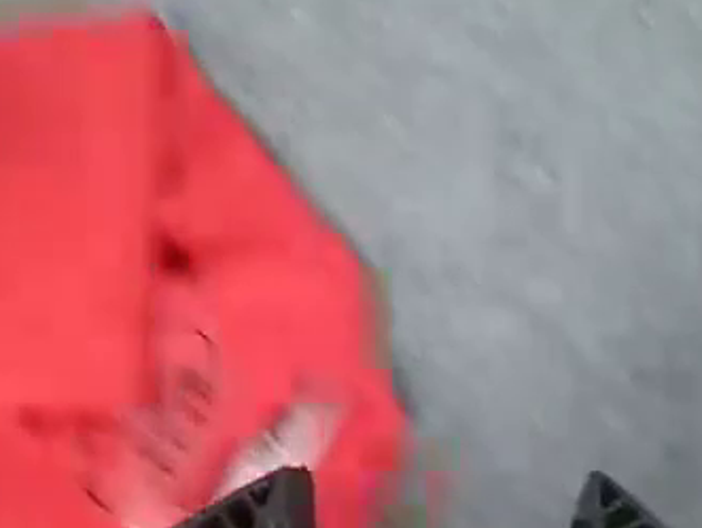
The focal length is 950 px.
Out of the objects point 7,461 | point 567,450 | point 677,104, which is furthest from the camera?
point 677,104

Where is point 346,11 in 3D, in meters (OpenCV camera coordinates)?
(-0.001, -0.055, 0.214)

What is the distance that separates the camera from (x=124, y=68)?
0.636 feet

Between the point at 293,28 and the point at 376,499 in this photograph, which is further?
the point at 293,28

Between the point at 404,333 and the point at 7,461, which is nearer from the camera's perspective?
the point at 7,461

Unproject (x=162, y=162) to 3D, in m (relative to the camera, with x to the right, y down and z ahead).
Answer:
(-0.037, -0.020, 0.189)

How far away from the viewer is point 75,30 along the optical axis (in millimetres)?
194

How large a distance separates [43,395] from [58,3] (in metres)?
0.08

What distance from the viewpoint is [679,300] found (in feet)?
0.68

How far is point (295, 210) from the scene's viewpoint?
19.1 cm

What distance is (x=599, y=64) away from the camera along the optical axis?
22.4cm

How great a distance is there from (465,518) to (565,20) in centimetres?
11.8

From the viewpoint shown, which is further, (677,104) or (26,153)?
(677,104)

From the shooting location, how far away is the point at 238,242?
186 mm

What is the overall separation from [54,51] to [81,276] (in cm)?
4.7

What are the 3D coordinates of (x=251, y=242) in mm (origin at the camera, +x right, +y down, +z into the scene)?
(-19, -4, 186)

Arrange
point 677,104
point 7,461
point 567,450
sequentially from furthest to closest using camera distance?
point 677,104, point 567,450, point 7,461

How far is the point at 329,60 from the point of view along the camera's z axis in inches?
8.23

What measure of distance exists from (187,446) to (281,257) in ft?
0.13

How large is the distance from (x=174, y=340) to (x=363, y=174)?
53 mm

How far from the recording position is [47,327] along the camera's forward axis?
175 mm

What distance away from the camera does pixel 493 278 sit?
0.20m
